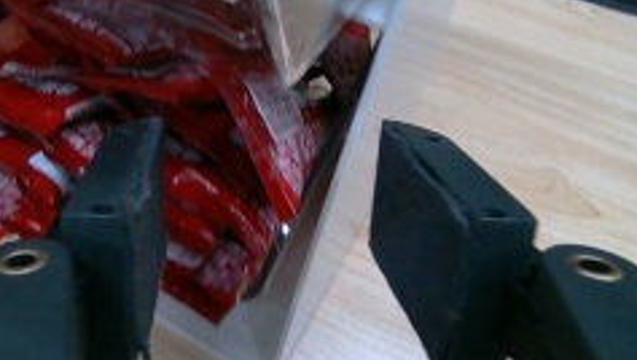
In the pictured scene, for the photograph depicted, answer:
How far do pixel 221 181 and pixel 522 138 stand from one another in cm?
20.5

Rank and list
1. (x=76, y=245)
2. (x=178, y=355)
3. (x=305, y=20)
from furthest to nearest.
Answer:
(x=178, y=355)
(x=305, y=20)
(x=76, y=245)

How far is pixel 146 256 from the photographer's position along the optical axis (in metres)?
0.080

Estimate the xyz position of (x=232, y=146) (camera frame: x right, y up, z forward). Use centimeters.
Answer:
(-2.0, 0.8, 13.1)

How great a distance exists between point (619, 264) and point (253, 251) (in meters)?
0.075

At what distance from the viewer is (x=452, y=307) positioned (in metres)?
0.083

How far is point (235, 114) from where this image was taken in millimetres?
111

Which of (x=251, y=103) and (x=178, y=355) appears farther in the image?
(x=178, y=355)

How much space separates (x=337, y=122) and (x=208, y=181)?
3.5cm

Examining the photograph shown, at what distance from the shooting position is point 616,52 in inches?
13.97

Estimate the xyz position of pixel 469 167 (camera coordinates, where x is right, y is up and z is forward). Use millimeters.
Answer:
(22, 2, 92)

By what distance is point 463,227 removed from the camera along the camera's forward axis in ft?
0.260

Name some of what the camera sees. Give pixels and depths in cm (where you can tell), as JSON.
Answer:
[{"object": "red packets", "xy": [57, 95], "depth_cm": 13.1}, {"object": "clear box", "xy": [326, 95]}]

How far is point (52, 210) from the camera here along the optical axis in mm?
122

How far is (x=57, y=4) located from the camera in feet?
0.355

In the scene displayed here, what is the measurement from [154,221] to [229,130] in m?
0.049

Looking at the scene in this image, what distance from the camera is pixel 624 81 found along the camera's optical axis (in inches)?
13.31
